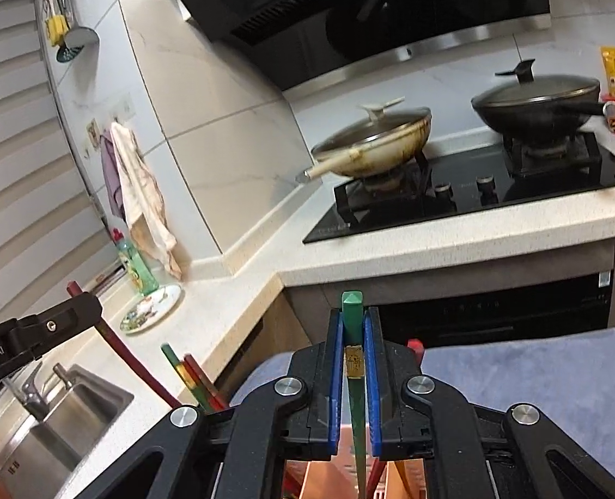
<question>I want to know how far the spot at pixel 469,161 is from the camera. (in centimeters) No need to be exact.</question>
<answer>~82 centimeters</answer>
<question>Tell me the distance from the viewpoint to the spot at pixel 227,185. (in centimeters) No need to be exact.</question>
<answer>~84 centimeters</answer>
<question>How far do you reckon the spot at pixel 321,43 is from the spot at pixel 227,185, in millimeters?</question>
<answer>~499 millimeters</answer>
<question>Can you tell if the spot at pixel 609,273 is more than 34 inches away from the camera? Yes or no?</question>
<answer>No</answer>
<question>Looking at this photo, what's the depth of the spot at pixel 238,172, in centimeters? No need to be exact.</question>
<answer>~89 centimeters</answer>
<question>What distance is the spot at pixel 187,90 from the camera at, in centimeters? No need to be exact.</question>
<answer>~75 centimeters</answer>
